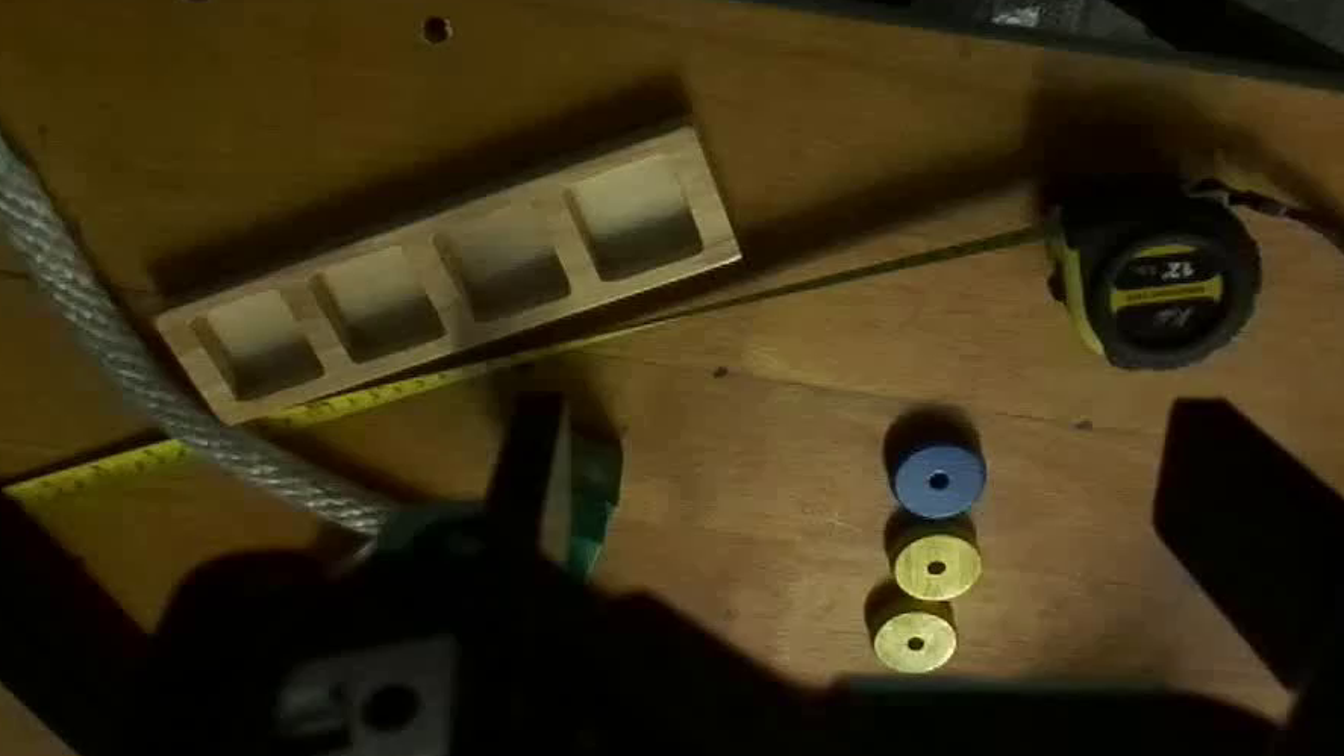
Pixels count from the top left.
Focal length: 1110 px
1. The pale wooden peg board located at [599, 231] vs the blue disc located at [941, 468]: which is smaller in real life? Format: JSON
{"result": "blue disc"}
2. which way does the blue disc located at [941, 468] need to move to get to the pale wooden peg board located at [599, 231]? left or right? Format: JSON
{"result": "left"}
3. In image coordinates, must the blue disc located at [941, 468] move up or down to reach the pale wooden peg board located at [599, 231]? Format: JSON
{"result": "up"}
